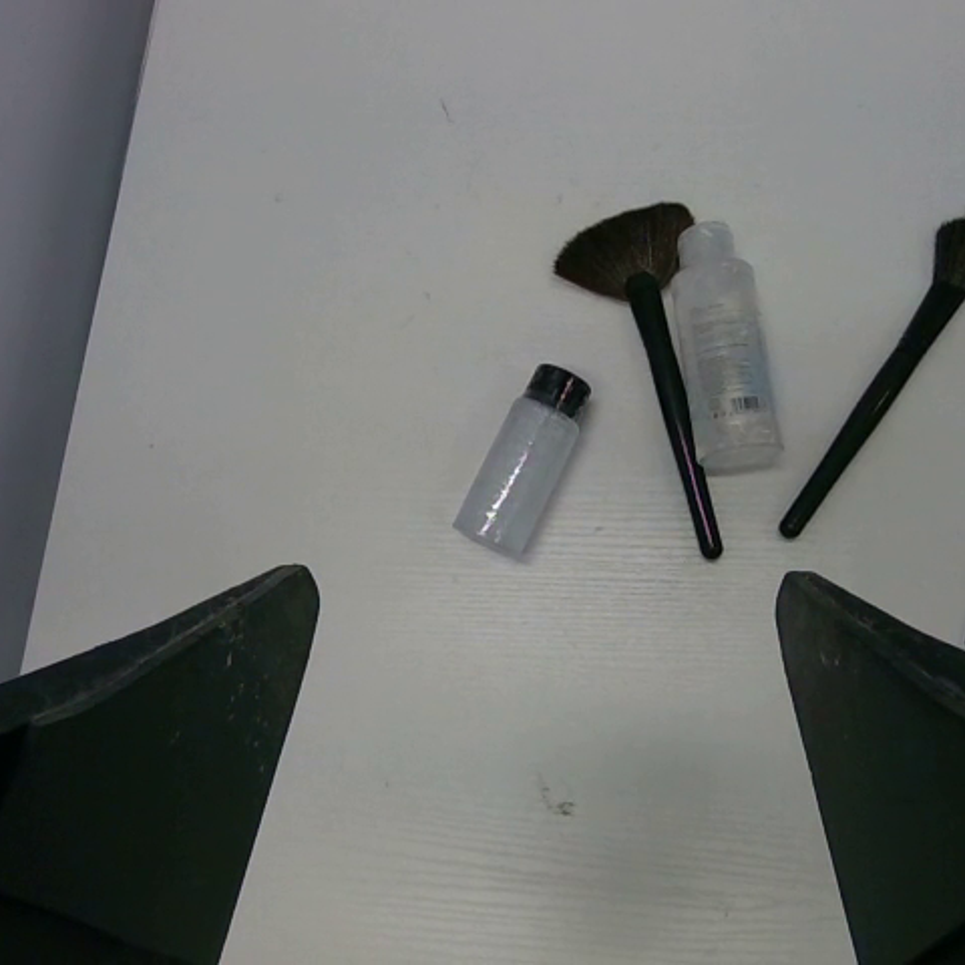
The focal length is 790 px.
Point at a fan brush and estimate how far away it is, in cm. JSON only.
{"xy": [660, 350], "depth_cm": 39.0}
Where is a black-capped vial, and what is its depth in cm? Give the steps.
Pixel: (521, 457)
Opposite edges: (485, 546), (572, 372)
Apparent span = √((572 - 485)² + (546 - 372)²) = 195 px
Real span ≈ 9.1 cm
Distance from the camera = focal length · real span / apparent span = 790 · 9.1 / 195 = 36.9 cm
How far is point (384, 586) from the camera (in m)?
0.386
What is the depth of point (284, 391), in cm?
41.5
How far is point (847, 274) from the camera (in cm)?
39.9
